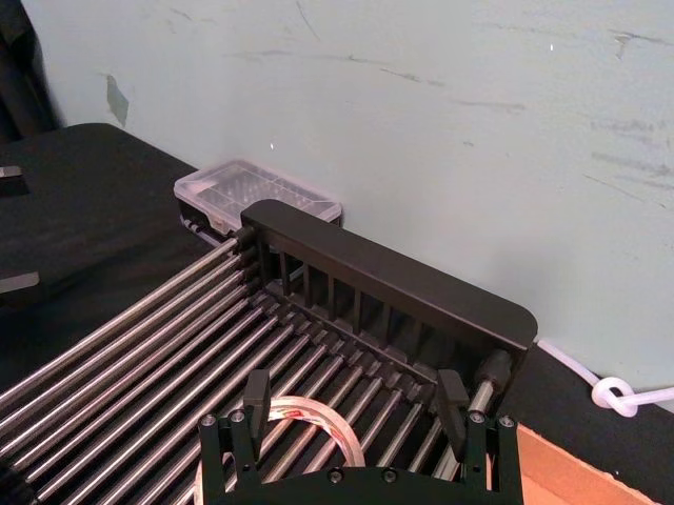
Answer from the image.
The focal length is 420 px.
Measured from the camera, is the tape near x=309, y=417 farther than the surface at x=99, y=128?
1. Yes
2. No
2
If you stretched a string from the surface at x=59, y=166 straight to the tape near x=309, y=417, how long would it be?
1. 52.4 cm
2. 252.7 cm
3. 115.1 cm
1
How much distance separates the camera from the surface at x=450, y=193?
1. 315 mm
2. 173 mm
1
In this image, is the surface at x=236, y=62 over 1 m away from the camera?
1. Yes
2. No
2
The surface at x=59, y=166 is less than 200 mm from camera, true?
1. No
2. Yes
1
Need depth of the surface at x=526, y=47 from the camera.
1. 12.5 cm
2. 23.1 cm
2
